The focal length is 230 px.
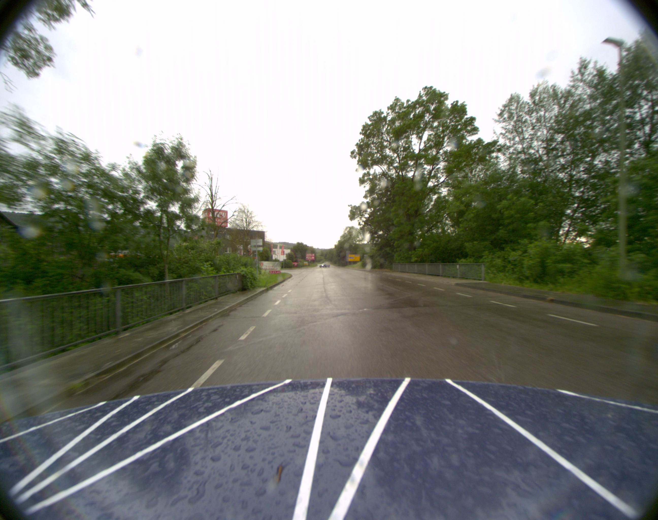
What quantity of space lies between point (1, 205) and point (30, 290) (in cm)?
627

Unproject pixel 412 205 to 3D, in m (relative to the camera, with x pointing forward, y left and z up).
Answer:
(22.72, -8.05, 5.61)

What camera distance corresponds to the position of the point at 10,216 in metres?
3.37

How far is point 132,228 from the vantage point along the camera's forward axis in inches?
373

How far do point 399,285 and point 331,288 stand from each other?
430 cm

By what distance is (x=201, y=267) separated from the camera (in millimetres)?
12147

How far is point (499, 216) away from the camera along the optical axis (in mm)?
18250

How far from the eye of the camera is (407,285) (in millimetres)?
14130

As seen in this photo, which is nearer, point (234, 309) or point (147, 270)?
point (234, 309)

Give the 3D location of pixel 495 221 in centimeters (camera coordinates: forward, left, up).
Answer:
(2098, -1496, 375)

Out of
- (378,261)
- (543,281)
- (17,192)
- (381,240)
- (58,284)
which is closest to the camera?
(17,192)

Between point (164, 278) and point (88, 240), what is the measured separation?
406cm

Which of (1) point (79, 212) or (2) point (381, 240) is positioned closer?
(1) point (79, 212)

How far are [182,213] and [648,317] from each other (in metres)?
18.6

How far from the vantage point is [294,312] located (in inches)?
305

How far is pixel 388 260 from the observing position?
36260 mm

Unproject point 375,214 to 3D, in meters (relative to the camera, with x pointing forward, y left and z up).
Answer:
(33.37, -6.51, 6.85)

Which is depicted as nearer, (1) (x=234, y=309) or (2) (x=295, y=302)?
(1) (x=234, y=309)

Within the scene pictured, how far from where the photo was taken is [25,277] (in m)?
8.30

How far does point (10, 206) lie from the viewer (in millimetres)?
3408

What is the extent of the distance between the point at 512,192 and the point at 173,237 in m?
24.5

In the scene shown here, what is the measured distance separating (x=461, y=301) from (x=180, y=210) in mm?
12941

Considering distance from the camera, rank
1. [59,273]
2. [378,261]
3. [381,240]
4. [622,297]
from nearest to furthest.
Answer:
[622,297] → [59,273] → [381,240] → [378,261]
